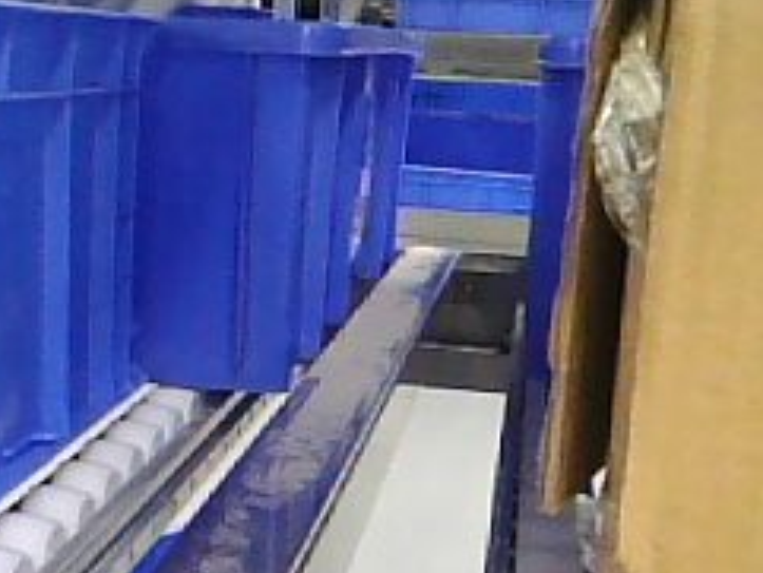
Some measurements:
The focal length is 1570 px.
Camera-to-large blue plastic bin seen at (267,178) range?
767mm
